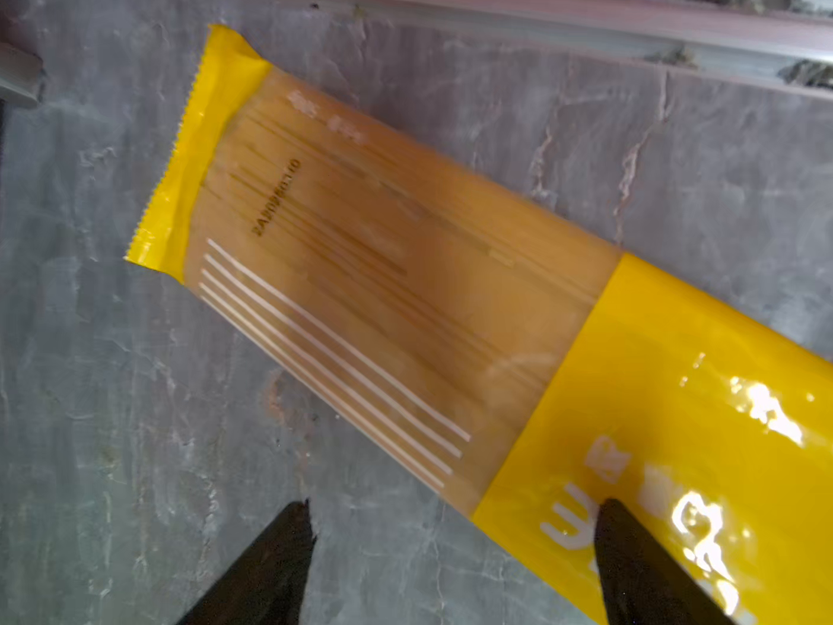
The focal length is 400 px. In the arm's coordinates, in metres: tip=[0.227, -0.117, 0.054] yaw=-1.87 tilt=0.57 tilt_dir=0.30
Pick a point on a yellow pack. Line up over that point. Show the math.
Yellow pack: pixel (409, 297)
Going straight down, the gripper lands at: (466, 491)
Offset right in the picture ≈ -0.017 m
Offset up in the picture ≈ 0.050 m
Picture right, in the arm's axes = (cos(yaw), sin(yaw)) = (cos(-1.87), sin(-1.87)) = (-0.295, -0.956)
Picture up, in the arm's axes = (-sin(yaw), cos(yaw)) = (0.956, -0.295)
Move = offset right * picture right + offset up * picture up = -0.017 * (-0.295, -0.956) + 0.050 * (0.956, -0.295) = (0.053, 0.002) m
Goal = tip + move = (0.227, -0.117) + (0.053, 0.002) = (0.280, -0.115) m
Length of the move = sqrt(0.053^2 + 0.002^2) = 0.053 m
Lined up to begin with (within 0.02 m)? 0.053 >= 0.02, so no
